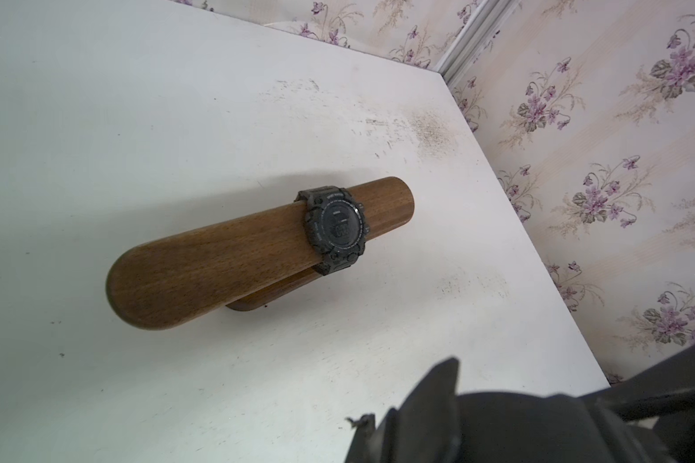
Question: What offset, measured in the gripper's frame, separates the fingertips from the watch? Round it.
Answer: 4 cm left, 1 cm up and 16 cm forward

